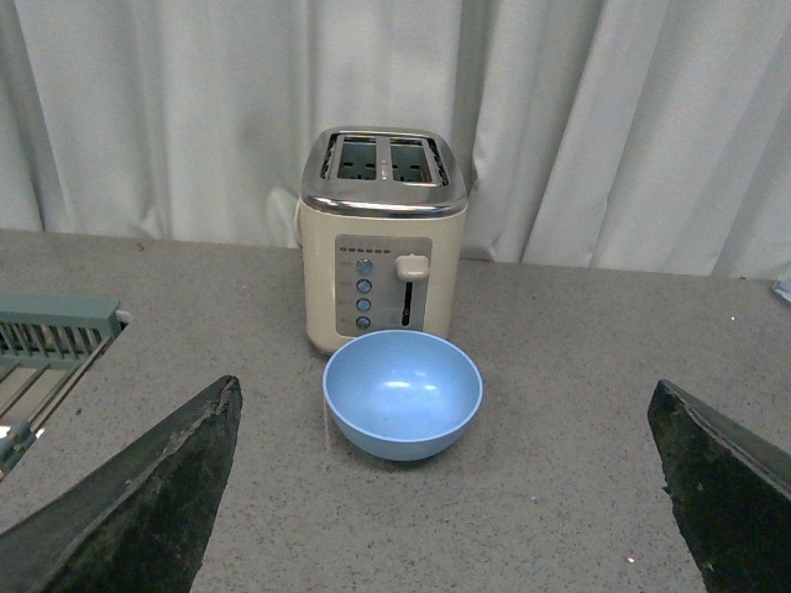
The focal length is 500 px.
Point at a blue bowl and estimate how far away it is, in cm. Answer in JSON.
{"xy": [403, 393], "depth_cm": 47.7}
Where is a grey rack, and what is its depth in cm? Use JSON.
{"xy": [51, 340], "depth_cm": 59.6}
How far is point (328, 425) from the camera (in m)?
0.450
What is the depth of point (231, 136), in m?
0.637
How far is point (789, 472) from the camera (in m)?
0.071
